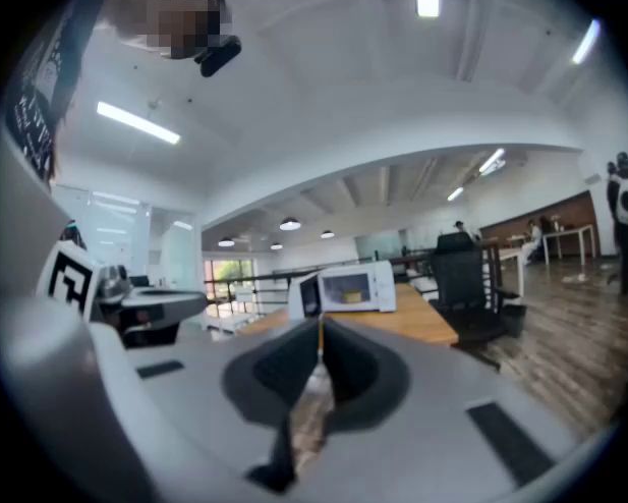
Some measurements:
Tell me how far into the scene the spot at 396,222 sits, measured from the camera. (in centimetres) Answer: 589.0 centimetres.
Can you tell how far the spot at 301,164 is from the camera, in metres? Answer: 1.966 metres.
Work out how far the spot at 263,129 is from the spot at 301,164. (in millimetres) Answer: 1375 millimetres.
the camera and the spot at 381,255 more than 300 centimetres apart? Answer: Yes.
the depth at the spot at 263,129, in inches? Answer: 91.9 inches.
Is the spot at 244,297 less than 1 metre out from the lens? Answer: No.
